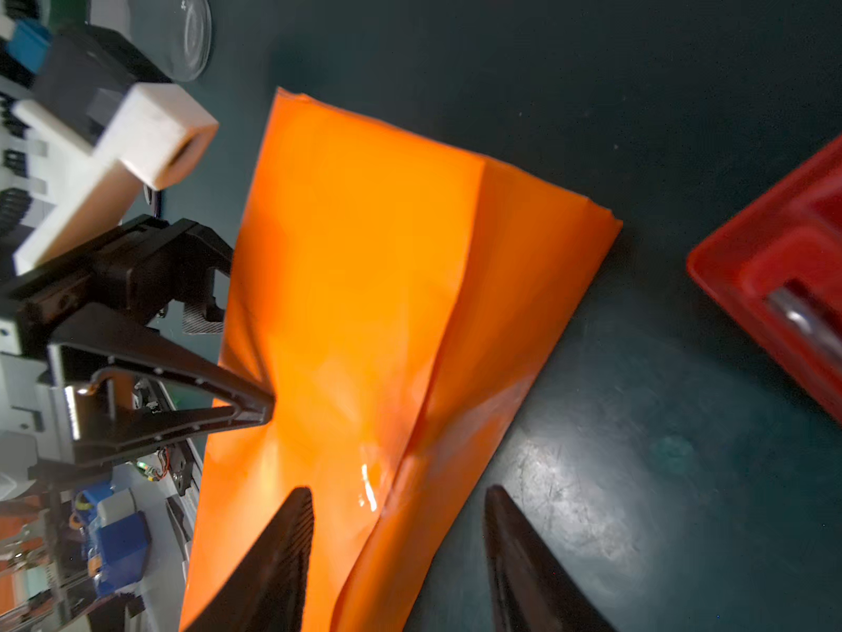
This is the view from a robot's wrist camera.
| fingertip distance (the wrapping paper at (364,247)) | 7 cm |
